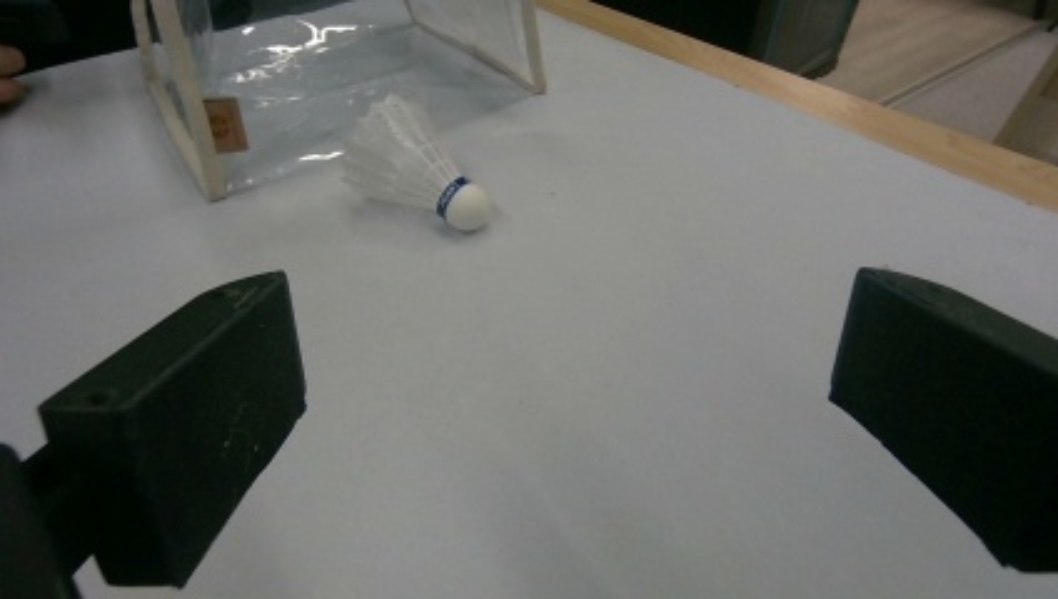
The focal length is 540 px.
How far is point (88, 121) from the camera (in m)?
0.410
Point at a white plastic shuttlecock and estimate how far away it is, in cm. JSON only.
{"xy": [402, 168], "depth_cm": 29.2}
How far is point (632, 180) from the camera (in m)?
0.334
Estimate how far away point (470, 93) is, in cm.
42.5
